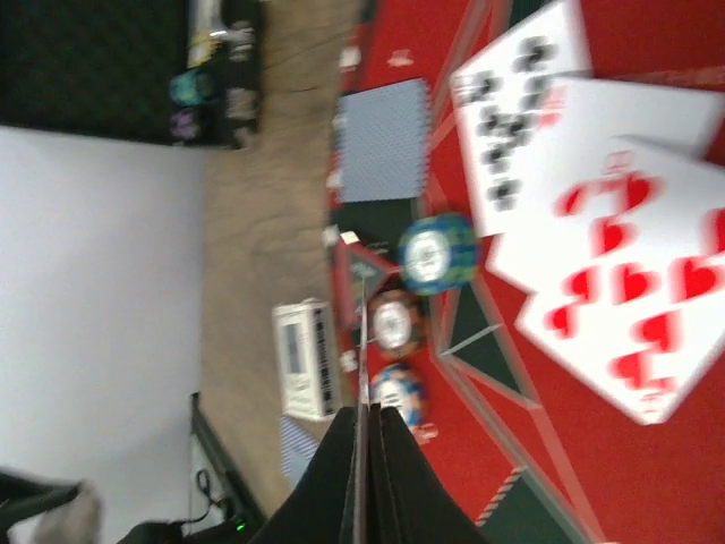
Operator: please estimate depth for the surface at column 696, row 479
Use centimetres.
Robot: I'd say 14.6 centimetres.
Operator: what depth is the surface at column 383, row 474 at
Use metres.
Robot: Close to 0.067 metres.
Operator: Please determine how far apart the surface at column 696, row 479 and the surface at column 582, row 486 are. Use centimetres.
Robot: Close to 4.3 centimetres.
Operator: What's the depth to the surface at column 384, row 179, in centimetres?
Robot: Approximately 27.3 centimetres.
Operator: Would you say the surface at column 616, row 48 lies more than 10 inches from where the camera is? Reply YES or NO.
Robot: NO.
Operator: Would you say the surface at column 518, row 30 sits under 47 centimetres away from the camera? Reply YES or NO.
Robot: YES.
